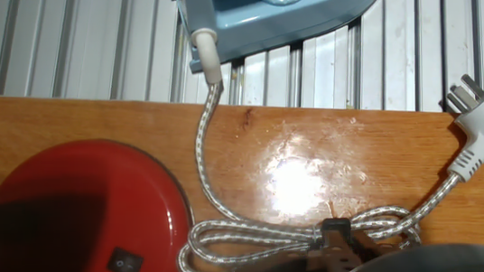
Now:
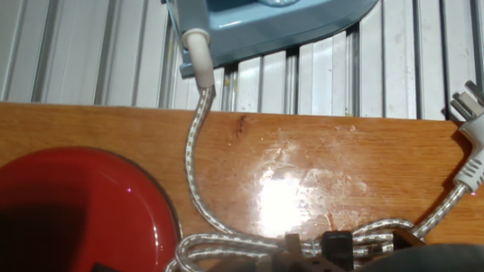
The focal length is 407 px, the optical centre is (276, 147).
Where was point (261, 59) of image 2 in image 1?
[266, 53]
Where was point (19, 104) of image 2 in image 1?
[41, 99]
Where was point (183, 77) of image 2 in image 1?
[193, 72]
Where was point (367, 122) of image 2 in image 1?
[367, 114]
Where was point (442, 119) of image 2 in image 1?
[439, 111]
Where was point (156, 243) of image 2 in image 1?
[170, 228]
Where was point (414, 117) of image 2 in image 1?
[412, 109]
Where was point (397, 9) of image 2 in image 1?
[398, 3]
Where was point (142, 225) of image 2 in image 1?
[157, 212]
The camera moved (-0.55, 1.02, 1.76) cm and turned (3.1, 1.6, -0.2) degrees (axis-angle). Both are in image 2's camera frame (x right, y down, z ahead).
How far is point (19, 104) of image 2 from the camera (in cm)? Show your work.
In image 1: (41, 99)
Lens distortion: small
Corrected for the turn = (41, 99) rotated by (-3.1, -1.6, 0.2) degrees = (27, 120)
Parallax in y = 120 - 104 = 16 px
Pixels from centre = 120 - 147 = -27 px
Depth = (focal length × move down - pixels from centre × move ahead) / parallax = (407 × 1.02 - (-27) × 1.76) / 16 = (415.14 - (-47.52)) / 16 = 462.66 / 16 = 28.9 cm
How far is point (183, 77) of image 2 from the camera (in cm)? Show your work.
In image 1: (193, 72)
Lens distortion: small
Corrected for the turn = (193, 72) rotated by (-3.1, -1.6, 0.2) degrees = (182, 94)
Parallax in y = 94 - 77 = 17 px
Pixels from centre = 94 - 147 = -53 px
Depth = (focal length × move down - pixels from centre × move ahead) / parallax = (407 × 1.02 - (-53) × 1.76) / 17 = (415.14 - (-93.28)) / 17 = 508.42 / 17 = 29.9 cm
